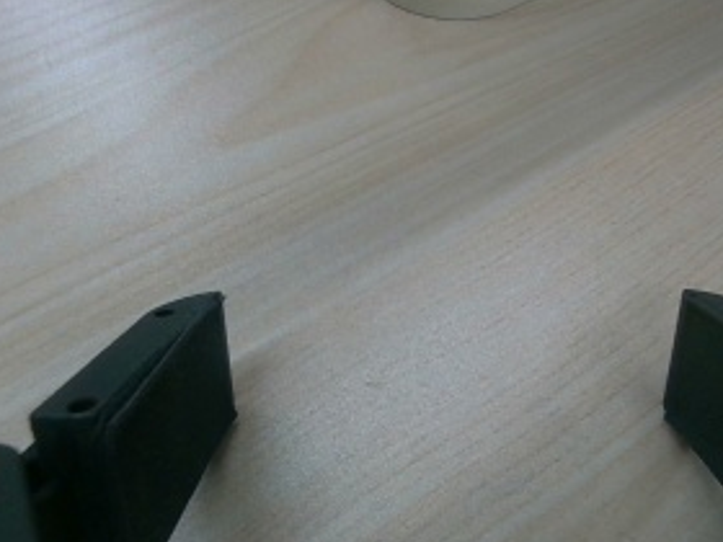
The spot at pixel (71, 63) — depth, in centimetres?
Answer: 16.0 centimetres
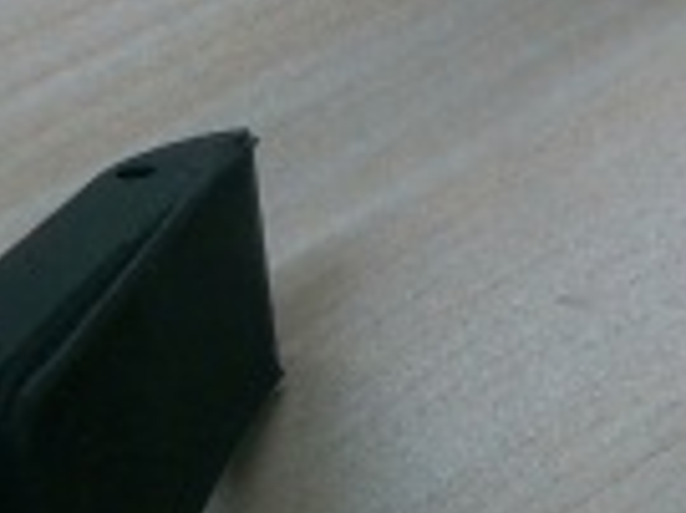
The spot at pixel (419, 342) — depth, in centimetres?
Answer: 11.2 centimetres
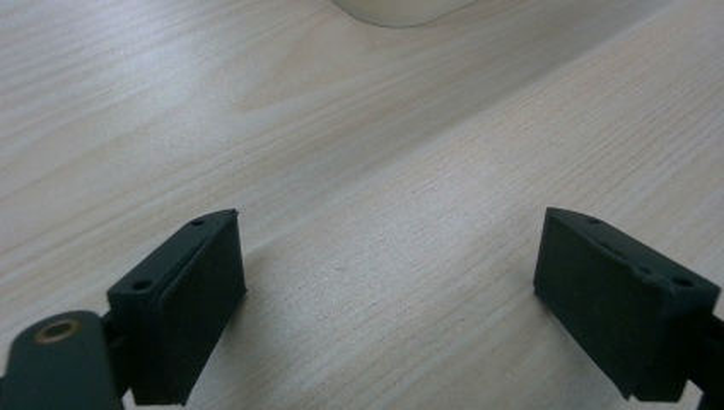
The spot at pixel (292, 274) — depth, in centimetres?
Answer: 11.0 centimetres
